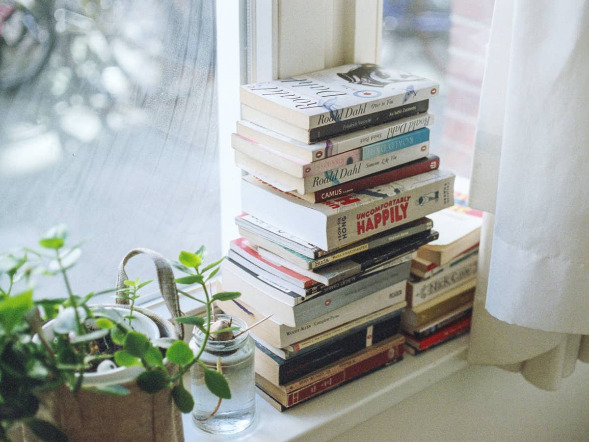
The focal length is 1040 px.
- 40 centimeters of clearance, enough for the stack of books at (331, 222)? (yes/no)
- Yes.
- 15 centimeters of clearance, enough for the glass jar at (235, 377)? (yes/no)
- Yes.
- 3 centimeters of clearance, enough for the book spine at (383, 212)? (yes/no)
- No.
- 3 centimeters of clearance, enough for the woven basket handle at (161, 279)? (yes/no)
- No.
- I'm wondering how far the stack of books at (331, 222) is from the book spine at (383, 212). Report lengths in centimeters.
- 8.6 centimeters.
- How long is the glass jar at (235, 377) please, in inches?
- 5.6 inches.
